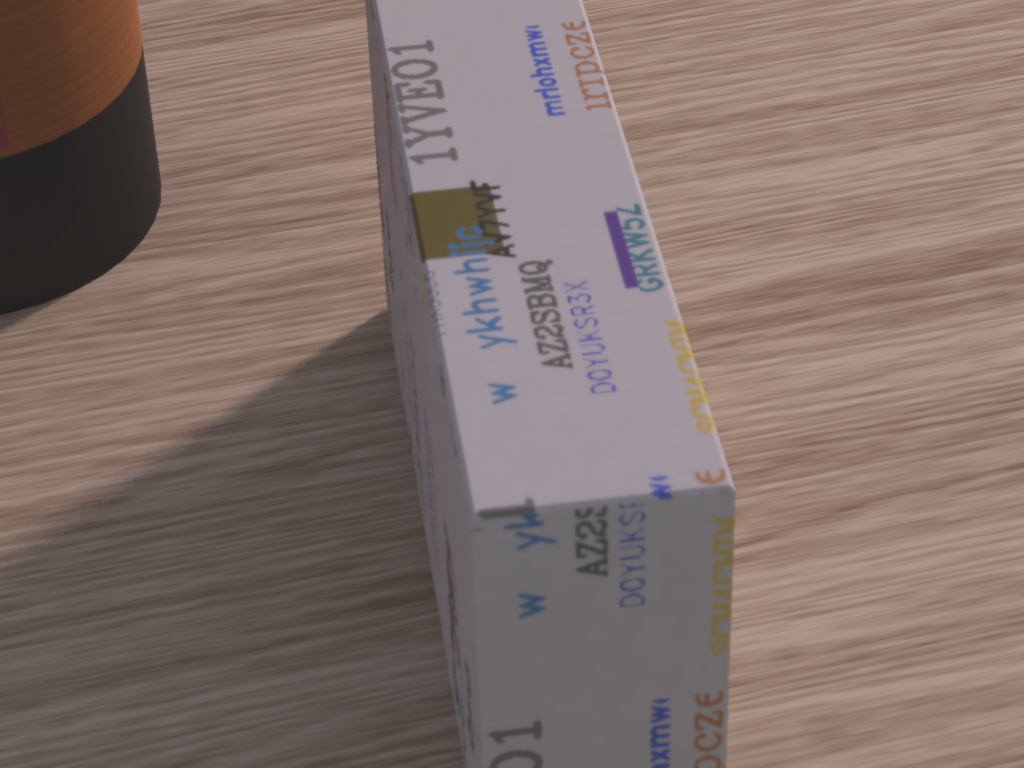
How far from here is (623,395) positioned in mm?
407

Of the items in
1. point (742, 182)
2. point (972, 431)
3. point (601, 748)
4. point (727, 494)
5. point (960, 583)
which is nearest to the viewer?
point (727, 494)

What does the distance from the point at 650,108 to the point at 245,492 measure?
16.4cm

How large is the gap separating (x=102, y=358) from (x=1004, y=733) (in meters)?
0.212

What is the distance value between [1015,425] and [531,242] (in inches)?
5.77

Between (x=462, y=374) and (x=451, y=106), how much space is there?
0.254ft

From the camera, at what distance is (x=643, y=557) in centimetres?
39.6

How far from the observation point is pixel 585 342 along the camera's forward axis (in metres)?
0.418

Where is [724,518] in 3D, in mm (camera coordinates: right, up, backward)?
(32, -20, -393)

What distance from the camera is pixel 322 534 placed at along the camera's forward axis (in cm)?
52.1

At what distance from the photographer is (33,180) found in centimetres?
56.4

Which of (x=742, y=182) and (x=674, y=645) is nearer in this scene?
(x=674, y=645)

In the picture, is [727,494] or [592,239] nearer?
[727,494]

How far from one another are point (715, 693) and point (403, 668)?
91mm

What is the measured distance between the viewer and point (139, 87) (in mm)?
587

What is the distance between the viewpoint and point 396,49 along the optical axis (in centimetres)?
48.8

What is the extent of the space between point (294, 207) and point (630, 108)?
88 millimetres

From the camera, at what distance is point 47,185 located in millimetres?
567

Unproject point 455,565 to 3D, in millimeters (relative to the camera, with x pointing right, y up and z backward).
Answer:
(-9, -30, -434)

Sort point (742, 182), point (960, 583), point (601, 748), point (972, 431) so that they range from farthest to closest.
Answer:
1. point (742, 182)
2. point (972, 431)
3. point (960, 583)
4. point (601, 748)

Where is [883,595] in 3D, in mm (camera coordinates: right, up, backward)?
(71, -41, -503)

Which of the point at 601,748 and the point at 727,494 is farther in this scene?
the point at 601,748

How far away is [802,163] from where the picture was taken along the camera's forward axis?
2.027 ft
